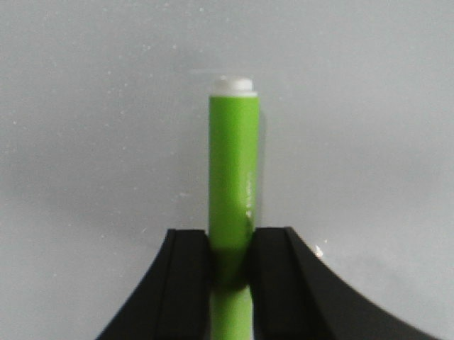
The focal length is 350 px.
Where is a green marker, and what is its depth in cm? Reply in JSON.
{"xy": [234, 100], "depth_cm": 9.4}
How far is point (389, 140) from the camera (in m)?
0.12
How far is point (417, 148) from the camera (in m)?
0.12
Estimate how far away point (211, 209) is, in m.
0.11
